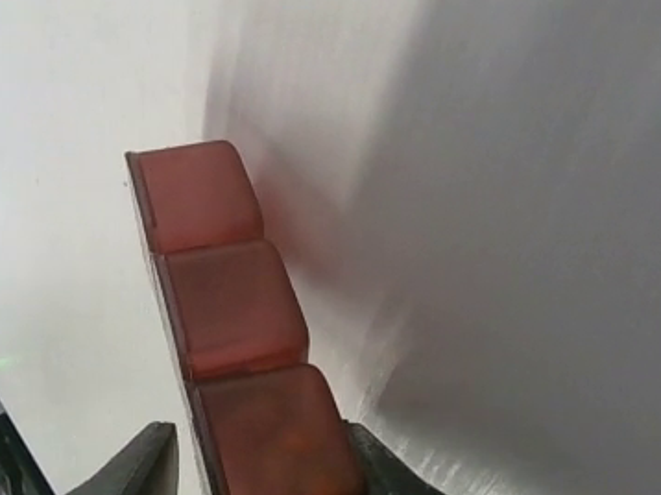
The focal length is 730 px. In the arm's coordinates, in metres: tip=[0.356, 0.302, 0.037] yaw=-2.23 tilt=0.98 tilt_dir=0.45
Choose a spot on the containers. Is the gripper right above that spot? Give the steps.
Containers: pixel (235, 331)
Spot straight below the gripper: (335, 400)
Offset right in the picture ≈ 0.006 m (as if seen from straight overhead; perspective puts the point's pixel left of the landing spot)
Offset up in the picture ≈ 0.028 m
Picture right, in the arm's axes = (cos(yaw), sin(yaw)) = (cos(-2.23), sin(-2.23)) = (-0.612, -0.790)
Picture up, in the arm's axes = (-sin(yaw), cos(yaw)) = (0.790, -0.612)
Move = offset right × picture right + offset up × picture up = 0.006 × (-0.612, -0.790) + 0.028 × (0.790, -0.612) = (0.018, -0.022) m
Goal = tip + move = (0.356, 0.302) + (0.018, -0.022) = (0.374, 0.280) m
Distance to move = √(0.018² + (-0.022)²) = 0.028 m
Lined up (within 0.02 m)? 0.028 ≥ 0.02, so no
